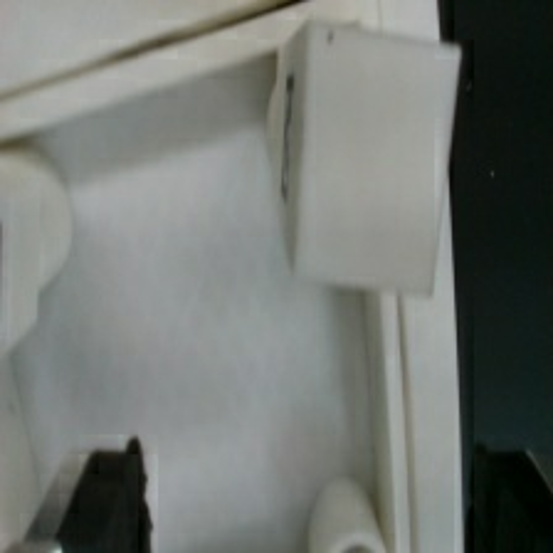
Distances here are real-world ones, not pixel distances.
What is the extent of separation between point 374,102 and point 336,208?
0.014 m

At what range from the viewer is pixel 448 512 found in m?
0.170

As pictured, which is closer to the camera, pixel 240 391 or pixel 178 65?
pixel 178 65

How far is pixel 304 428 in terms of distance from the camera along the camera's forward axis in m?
0.186

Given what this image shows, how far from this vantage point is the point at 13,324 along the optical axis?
111mm

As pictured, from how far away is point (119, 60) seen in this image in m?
0.133

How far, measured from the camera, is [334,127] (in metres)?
0.078

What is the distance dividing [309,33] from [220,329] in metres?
0.111

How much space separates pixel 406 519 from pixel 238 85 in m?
0.128

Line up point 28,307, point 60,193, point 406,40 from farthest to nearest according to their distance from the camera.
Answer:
point 60,193
point 28,307
point 406,40

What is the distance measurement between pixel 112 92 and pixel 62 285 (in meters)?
0.060

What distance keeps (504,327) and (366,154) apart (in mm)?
148

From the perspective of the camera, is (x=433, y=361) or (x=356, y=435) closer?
(x=433, y=361)

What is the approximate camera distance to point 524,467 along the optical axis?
0.076 meters

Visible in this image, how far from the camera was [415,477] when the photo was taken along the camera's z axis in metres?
0.167

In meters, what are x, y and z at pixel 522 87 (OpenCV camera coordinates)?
(0.109, -0.047, 0.176)

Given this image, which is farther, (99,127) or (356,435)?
(356,435)

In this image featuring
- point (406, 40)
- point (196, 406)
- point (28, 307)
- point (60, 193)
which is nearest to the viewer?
point (406, 40)

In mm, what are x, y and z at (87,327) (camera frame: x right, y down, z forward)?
(-83, 13, 168)

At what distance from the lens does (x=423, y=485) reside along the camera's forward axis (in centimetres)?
16.7

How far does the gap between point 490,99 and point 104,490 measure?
0.575 feet

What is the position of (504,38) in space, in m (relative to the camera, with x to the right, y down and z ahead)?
(0.098, -0.058, 0.172)

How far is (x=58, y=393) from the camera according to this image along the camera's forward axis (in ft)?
0.558
